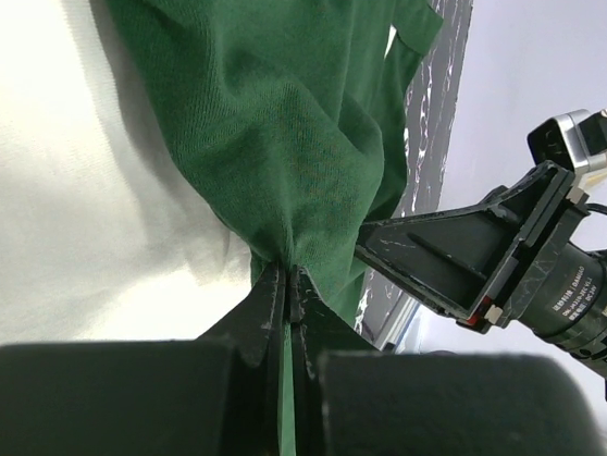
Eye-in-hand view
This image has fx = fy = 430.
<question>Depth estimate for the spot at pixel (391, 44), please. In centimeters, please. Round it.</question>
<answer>around 26 centimeters</answer>
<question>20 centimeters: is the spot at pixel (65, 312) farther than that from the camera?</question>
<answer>nope</answer>
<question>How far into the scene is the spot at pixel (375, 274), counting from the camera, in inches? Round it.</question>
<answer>around 16 inches</answer>
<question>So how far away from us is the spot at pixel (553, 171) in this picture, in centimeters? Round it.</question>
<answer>around 24 centimeters</answer>
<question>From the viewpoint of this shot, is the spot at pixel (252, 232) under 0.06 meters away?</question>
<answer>nope</answer>
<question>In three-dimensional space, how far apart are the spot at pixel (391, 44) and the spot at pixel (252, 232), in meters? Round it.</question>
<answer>around 0.18 meters</answer>
